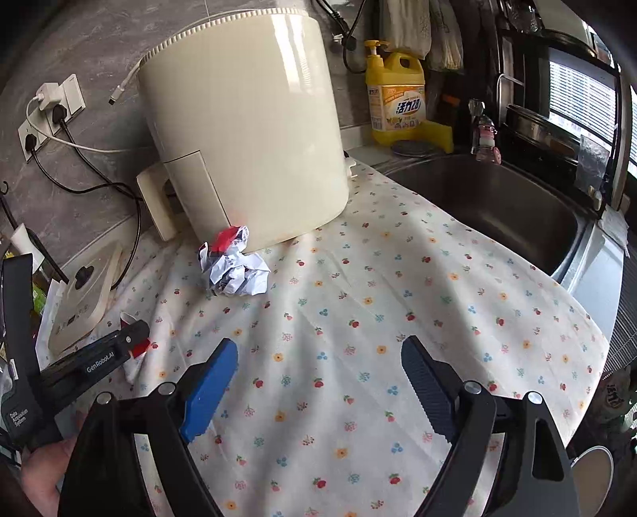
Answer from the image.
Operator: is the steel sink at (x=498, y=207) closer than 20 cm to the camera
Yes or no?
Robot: no
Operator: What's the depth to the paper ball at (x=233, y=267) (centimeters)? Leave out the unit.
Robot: 20.7
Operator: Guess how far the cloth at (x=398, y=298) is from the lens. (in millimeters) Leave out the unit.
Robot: 200
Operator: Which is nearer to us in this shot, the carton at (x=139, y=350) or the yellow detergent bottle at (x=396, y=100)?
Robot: carton
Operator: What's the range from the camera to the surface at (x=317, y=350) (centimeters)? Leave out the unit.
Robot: 18.1
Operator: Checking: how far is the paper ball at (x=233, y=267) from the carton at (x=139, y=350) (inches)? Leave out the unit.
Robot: 5.1
